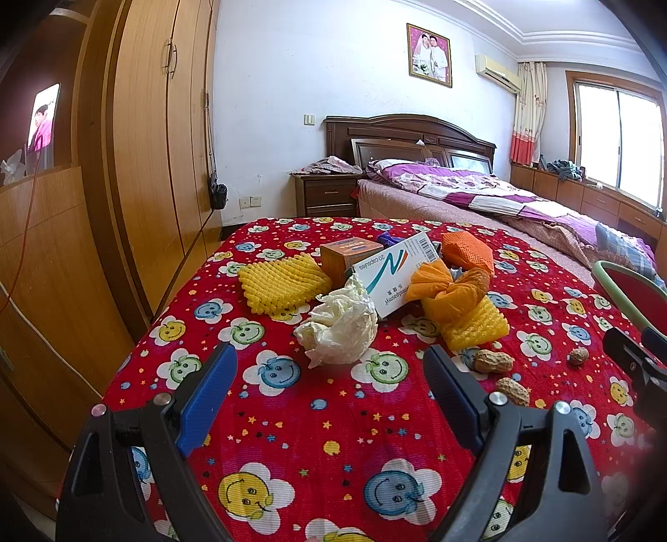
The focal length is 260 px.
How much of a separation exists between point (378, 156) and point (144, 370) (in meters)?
2.159

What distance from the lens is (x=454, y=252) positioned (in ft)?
0.974

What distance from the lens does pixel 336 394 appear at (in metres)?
0.146

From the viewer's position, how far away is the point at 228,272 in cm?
29.1

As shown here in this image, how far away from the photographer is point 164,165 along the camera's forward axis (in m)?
0.648

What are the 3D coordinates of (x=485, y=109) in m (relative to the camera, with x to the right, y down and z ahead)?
(1.832, -1.969, 2.131)

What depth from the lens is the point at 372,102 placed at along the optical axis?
1847 millimetres

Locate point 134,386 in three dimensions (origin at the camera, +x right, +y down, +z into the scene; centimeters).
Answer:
(-14.4, 8.1, 13.3)

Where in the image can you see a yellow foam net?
(282, 283)

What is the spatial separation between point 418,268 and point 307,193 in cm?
163.1

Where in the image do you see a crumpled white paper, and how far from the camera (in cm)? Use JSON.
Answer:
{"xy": [340, 325], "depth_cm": 15.1}

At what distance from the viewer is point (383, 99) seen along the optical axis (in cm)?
185.6

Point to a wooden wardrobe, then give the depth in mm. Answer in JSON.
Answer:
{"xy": [138, 145], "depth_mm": 445}

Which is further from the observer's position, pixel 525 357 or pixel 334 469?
pixel 525 357

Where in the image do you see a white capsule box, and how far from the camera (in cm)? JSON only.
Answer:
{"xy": [390, 270], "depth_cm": 20.8}

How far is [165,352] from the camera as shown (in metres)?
0.169

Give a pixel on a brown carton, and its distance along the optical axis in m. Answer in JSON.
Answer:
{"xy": [348, 254], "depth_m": 0.222}

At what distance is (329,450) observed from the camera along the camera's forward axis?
4.40 inches

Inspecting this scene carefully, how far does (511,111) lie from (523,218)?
2877 millimetres

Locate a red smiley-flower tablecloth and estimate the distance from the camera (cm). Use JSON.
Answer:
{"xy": [325, 421], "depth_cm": 12.9}

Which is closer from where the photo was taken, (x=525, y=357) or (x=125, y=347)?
(x=525, y=357)

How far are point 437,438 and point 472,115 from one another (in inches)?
124.57

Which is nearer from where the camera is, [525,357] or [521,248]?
[525,357]
